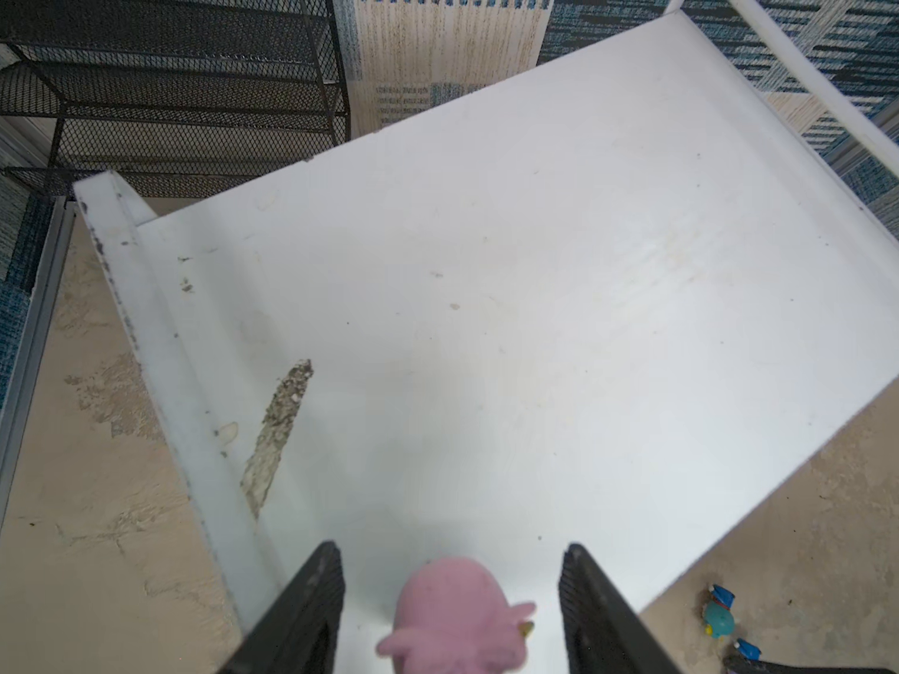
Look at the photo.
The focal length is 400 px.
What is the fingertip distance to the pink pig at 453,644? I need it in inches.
0.7 inches
